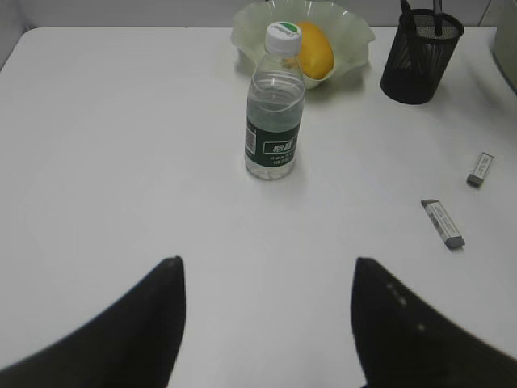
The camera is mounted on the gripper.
Operator: A hand reaching in from which edge of the photo is less likely to knock the eraser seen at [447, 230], left or right?
Robot: Left.
Operator: If the arms must not cross, with one working from the image's left and the other from its right, which object goes to the left arm, the bottle seen at [277, 90] or the eraser?
Robot: The bottle.
